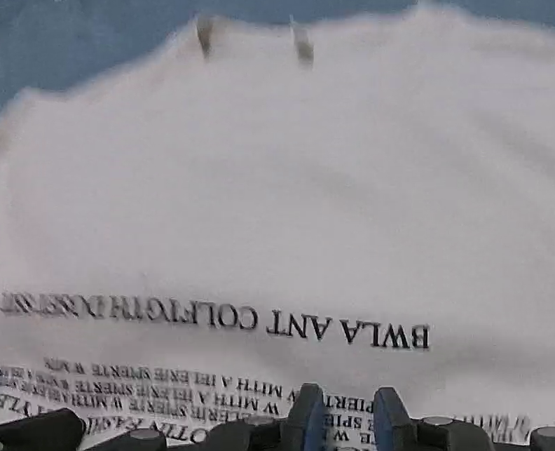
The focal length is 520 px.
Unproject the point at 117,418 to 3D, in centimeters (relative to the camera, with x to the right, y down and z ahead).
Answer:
(-5.5, 6.2, 16.2)

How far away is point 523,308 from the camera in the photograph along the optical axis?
0.157 meters

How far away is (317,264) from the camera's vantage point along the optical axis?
0.613ft

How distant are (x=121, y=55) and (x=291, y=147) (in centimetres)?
24.5

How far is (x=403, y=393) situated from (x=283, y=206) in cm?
9.5

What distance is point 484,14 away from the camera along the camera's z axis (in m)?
0.340

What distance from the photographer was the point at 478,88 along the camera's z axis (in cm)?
25.8

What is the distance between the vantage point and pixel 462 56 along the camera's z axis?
11.40 inches

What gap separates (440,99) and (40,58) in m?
0.422

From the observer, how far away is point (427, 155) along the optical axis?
0.734 ft

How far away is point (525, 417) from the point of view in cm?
13.4

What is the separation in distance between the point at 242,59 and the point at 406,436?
0.298m

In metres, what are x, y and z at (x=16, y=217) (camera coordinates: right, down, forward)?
(-0.140, -0.007, 0.259)

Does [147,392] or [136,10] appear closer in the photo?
[147,392]

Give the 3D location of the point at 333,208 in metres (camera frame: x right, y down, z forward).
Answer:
(0.022, -0.007, 0.211)

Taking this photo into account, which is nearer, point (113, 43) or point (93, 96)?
point (93, 96)

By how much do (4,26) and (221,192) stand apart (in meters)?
0.689

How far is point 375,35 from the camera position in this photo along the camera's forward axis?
333 millimetres

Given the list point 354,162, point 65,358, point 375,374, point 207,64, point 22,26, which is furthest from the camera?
point 22,26

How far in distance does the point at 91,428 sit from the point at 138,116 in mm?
203

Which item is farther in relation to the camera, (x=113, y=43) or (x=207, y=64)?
(x=113, y=43)

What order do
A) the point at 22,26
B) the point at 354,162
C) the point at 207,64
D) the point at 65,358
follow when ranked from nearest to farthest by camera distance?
1. the point at 65,358
2. the point at 354,162
3. the point at 207,64
4. the point at 22,26

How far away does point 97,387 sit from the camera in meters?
0.172
